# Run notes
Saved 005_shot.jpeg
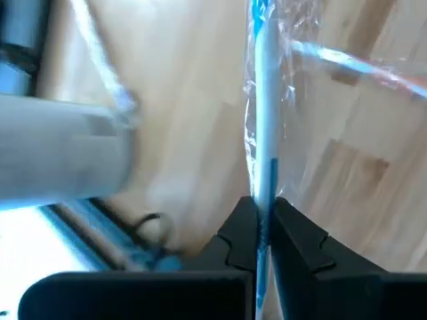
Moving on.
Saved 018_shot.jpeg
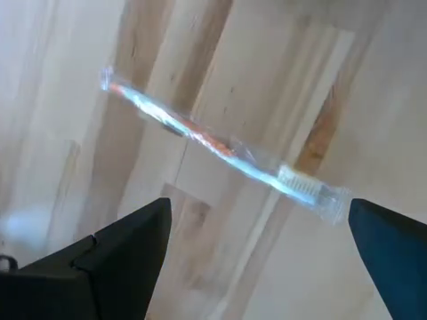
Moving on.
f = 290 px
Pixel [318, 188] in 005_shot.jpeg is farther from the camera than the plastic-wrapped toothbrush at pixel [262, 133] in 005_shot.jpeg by twelve centimetres.
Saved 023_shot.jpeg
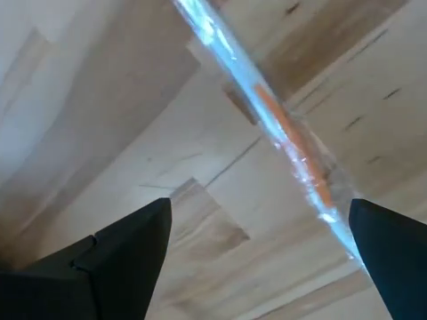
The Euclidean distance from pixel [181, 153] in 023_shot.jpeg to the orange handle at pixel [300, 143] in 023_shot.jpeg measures five centimetres.
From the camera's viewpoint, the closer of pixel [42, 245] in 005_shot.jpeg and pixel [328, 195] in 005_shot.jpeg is pixel [328, 195] in 005_shot.jpeg.
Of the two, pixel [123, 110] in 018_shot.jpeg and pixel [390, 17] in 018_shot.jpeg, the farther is pixel [123, 110] in 018_shot.jpeg.
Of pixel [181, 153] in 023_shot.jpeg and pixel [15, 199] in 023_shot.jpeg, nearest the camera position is pixel [181, 153] in 023_shot.jpeg.
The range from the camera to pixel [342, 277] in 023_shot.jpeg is fourteen centimetres.
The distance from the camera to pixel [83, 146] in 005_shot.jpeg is twenty-eight centimetres.
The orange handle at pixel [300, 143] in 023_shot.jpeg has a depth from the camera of twelve centimetres.
